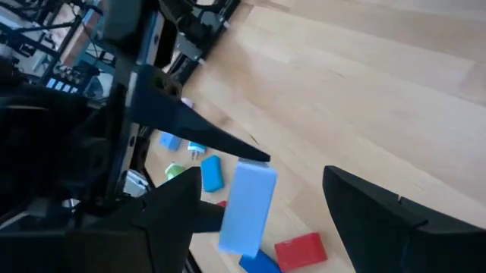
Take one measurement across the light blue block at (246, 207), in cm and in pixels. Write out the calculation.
True size ~ 1.6 cm
Opposite edges: (228, 203), (267, 213)
Size in pixels = sqrt((267 - 228)**2 + (213 - 203)**2) = 40 px
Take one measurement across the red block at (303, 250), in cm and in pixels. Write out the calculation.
True size ~ 6.2 cm
Opposite edges: (277, 259), (322, 245)
Size in pixels = sqrt((322 - 277)**2 + (259 - 245)**2) = 47 px
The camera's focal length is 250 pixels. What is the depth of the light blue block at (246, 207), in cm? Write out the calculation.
Depth = focal length * true size / size in pixels = 250 * 1.6 / 40 = 10.0 cm
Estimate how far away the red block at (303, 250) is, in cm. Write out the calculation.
Depth = focal length * true size / size in pixels = 250 * 6.2 / 47 = 33.0 cm
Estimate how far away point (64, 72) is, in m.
1.661
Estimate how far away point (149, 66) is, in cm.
12.1
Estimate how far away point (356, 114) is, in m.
0.349
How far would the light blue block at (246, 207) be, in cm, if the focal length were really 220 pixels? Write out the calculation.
Depth = focal length * true size / size in pixels = 220 * 1.6 / 40 = 8.8 cm
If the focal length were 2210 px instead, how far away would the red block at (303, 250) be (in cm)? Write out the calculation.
Depth = focal length * true size / size in pixels = 2210 * 6.2 / 47 = 291.5 cm
